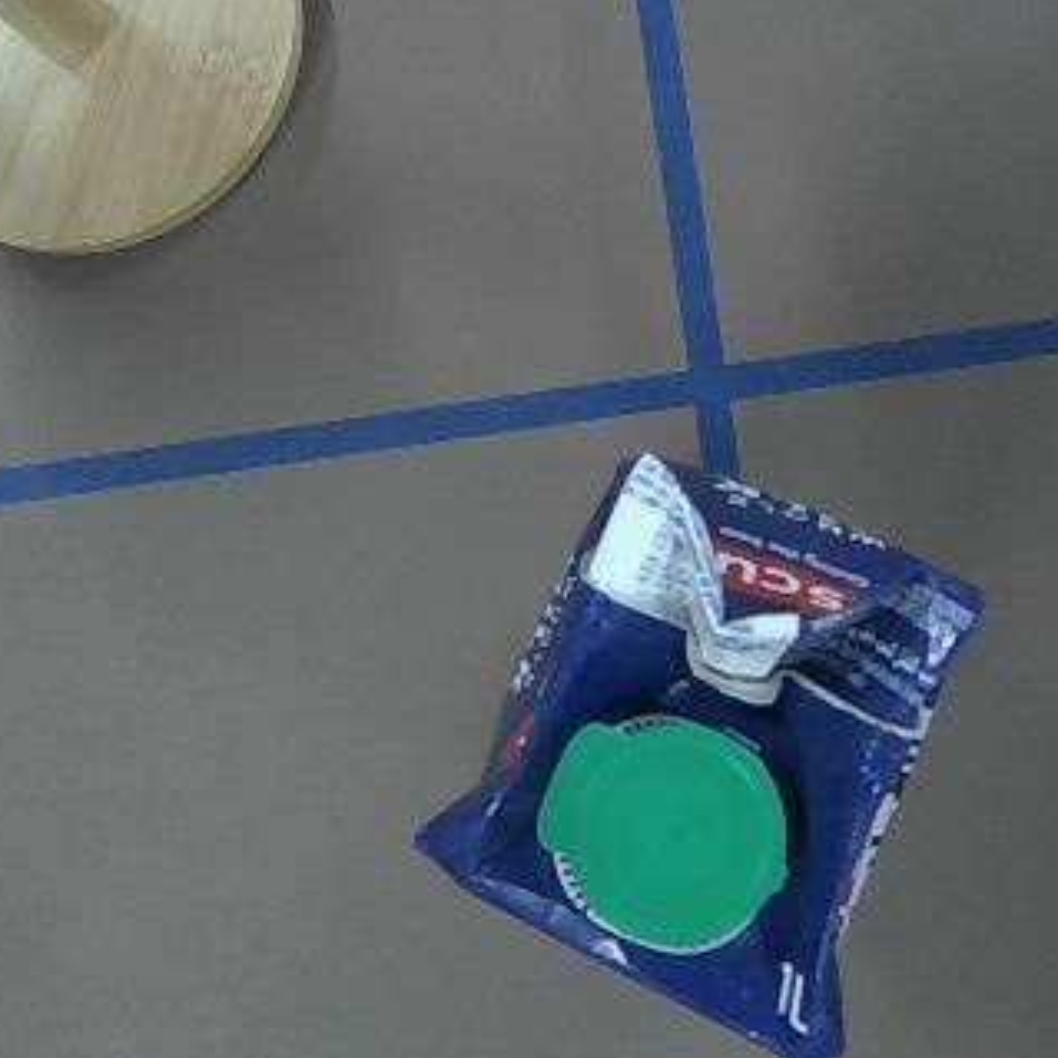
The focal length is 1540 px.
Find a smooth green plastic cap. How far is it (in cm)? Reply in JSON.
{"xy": [664, 817], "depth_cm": 21.7}
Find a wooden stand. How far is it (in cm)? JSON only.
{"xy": [84, 94], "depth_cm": 43.0}
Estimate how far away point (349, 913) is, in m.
0.412
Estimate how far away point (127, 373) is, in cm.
43.3
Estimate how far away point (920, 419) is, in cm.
41.9
